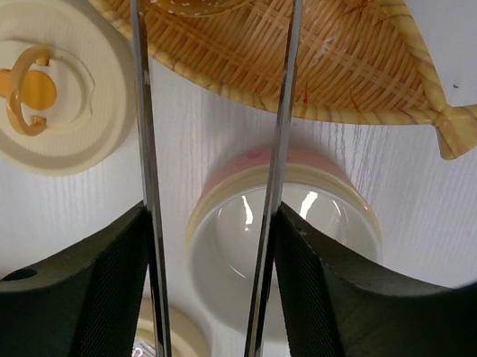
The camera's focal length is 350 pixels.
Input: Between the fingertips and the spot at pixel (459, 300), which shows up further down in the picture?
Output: The spot at pixel (459, 300).
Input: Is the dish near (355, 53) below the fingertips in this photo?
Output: No.
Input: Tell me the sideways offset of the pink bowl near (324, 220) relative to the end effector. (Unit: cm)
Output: 7.4 cm right.
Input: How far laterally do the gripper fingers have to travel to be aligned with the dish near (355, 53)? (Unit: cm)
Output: 8.0 cm right.
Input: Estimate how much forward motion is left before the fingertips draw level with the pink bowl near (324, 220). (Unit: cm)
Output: 3.7 cm.
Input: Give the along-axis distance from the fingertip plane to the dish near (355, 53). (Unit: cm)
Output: 8.9 cm.
